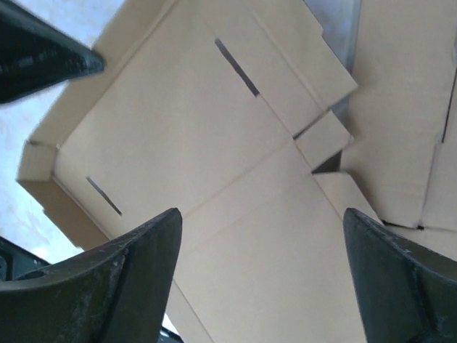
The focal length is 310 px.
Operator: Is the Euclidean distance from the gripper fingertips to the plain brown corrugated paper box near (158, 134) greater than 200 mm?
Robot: No.
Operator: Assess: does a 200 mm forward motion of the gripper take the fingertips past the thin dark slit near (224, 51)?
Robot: Yes.
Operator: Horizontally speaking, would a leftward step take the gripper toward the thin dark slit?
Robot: Yes.
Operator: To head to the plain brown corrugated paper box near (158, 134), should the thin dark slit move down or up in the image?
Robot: Down.
